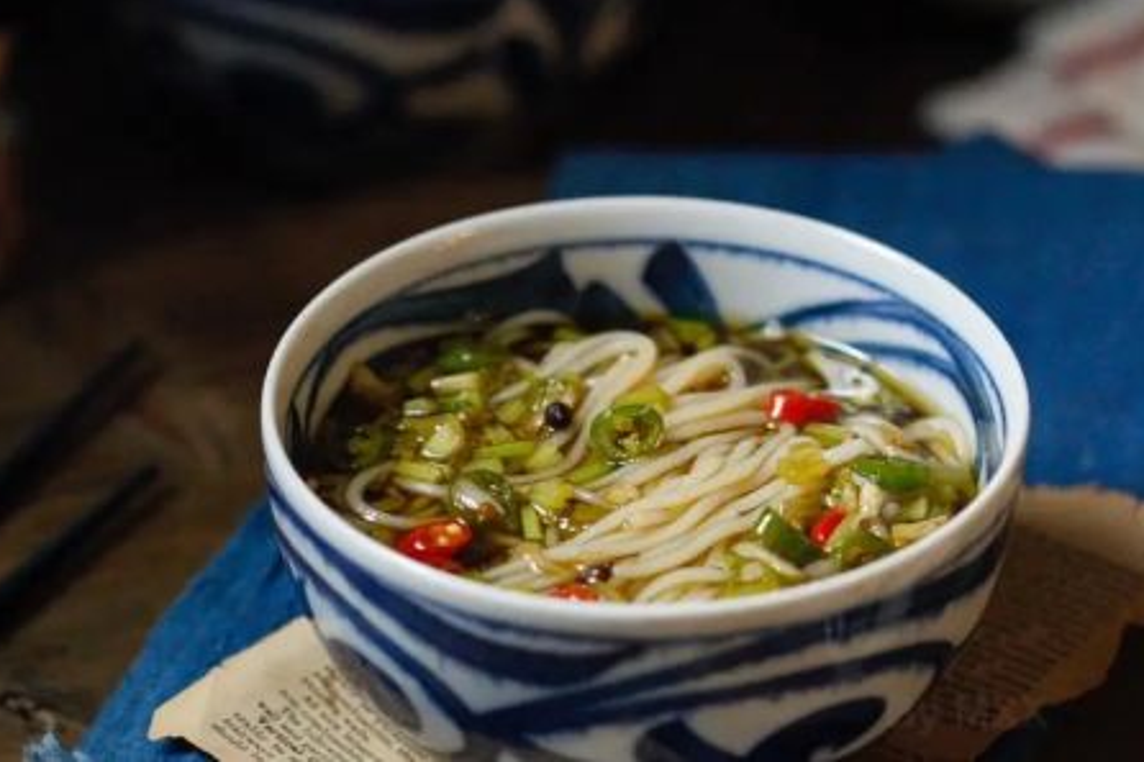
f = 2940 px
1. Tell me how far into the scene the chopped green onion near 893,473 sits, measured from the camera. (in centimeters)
approx. 62.5 centimeters
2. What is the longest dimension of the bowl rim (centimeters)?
approx. 14.5 centimeters
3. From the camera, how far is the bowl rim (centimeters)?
approx. 55.7 centimeters
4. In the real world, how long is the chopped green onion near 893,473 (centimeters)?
approx. 1.7 centimeters
